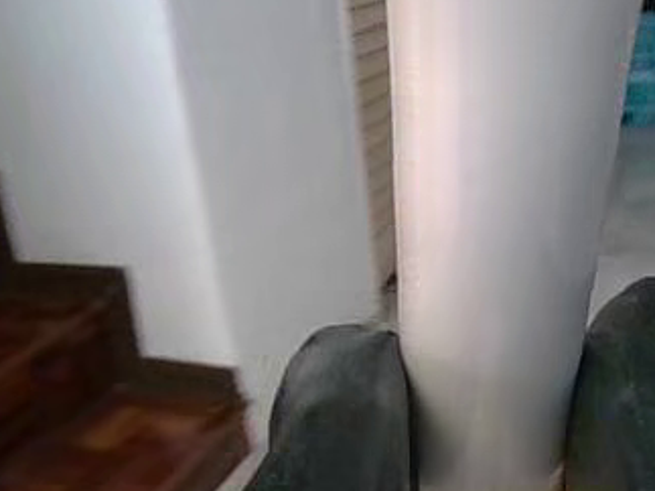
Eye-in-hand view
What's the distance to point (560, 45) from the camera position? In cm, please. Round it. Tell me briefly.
Along the camera's viewing axis, point (560, 45) is 7 cm out.
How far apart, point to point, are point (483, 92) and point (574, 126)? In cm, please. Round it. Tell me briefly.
Point (483, 92) and point (574, 126) sit about 1 cm from each other.
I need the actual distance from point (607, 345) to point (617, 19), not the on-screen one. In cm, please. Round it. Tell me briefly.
The estimated distance from point (617, 19) to point (607, 345) is 4 cm.
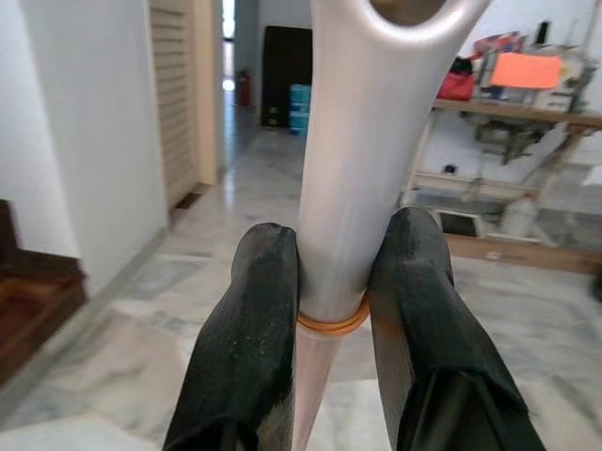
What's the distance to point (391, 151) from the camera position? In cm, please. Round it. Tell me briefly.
Along the camera's viewing axis, point (391, 151) is 7 cm out.
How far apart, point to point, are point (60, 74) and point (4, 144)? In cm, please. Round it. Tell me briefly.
Point (60, 74) and point (4, 144) sit about 23 cm from each other.
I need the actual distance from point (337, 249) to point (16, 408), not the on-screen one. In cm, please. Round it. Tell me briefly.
The estimated distance from point (16, 408) to point (337, 249) is 116 cm.
